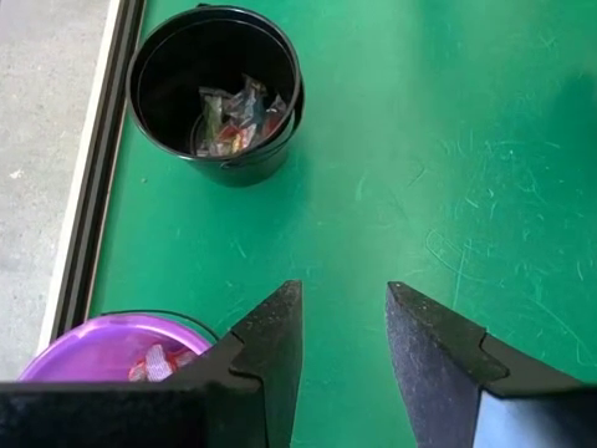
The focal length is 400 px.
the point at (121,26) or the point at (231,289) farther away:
point at (121,26)
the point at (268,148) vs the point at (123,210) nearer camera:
point at (268,148)
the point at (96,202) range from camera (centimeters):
43.0
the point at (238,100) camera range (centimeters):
42.7
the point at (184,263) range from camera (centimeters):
42.0
